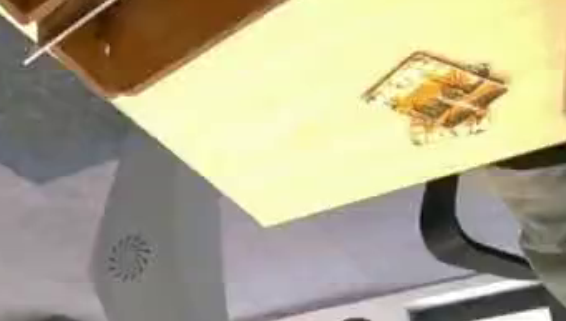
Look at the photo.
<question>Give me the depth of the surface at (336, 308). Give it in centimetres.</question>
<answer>Around 336.3 cm.</answer>
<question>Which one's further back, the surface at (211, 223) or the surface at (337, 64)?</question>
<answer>The surface at (211, 223).</answer>
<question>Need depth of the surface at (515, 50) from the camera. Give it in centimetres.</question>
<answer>Around 48.5 cm.</answer>
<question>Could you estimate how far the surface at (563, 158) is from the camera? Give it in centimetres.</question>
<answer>Around 76.7 cm.</answer>
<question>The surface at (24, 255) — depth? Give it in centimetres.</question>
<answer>Around 246.6 cm.</answer>
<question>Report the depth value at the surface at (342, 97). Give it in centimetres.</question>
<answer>Around 50.5 cm.</answer>
